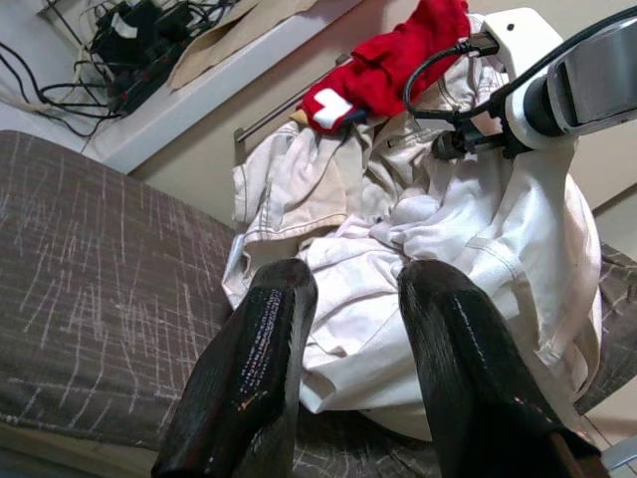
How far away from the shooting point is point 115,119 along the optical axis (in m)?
0.69

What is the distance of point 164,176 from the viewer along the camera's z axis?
0.58 meters

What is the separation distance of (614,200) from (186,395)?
1.11 metres

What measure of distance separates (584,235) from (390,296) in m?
0.17

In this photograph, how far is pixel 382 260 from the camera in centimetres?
35.4

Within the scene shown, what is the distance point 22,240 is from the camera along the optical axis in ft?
1.17

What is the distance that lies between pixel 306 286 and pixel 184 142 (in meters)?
0.53

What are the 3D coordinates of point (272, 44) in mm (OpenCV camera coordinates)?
(-62, -260, 515)

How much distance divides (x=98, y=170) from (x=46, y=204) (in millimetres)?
106

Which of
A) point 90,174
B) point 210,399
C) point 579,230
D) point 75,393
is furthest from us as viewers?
point 90,174

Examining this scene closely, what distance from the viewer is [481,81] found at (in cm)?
40.6

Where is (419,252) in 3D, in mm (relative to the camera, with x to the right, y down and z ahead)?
(83, 6, 337)

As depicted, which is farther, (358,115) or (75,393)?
(358,115)

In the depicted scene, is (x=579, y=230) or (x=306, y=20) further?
(x=306, y=20)

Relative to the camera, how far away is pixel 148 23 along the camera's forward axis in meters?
0.76

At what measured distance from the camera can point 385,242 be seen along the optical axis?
14.35 inches

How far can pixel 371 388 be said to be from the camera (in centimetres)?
31.5

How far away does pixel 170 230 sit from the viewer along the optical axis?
518 mm

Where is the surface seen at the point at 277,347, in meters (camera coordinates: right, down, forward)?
(-0.007, 0.016, 0.064)

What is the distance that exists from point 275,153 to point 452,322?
38.3 centimetres

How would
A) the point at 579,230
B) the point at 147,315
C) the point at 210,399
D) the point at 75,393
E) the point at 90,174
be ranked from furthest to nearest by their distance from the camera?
the point at 90,174 > the point at 147,315 > the point at 579,230 > the point at 75,393 > the point at 210,399

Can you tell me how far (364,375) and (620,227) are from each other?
86.9 cm
